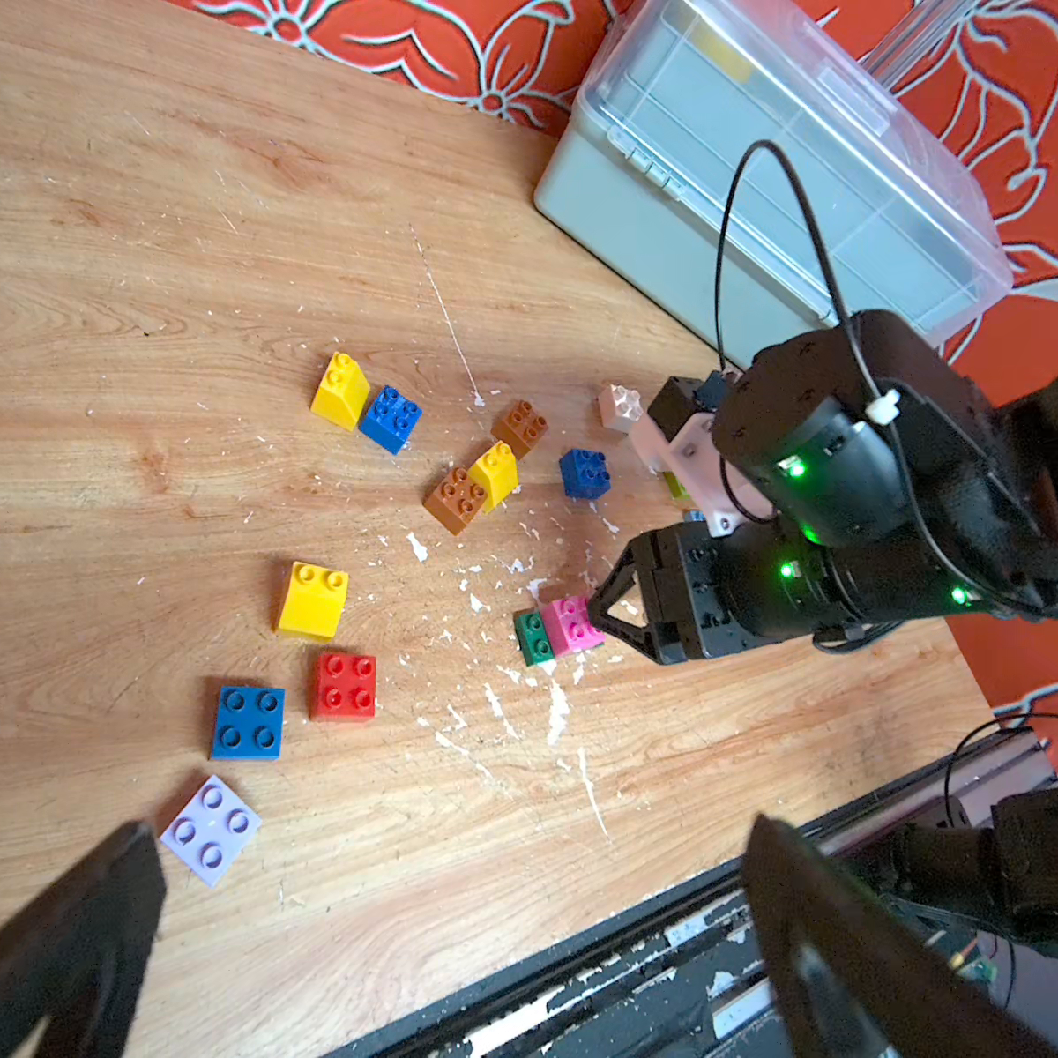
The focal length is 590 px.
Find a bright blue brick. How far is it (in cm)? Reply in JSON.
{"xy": [253, 707], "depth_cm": 29.7}
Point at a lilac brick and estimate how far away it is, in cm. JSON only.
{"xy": [218, 824], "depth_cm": 27.1}
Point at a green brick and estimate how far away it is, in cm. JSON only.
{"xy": [529, 626], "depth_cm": 39.7}
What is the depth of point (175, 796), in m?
0.285
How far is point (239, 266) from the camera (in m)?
0.427
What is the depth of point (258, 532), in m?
0.355
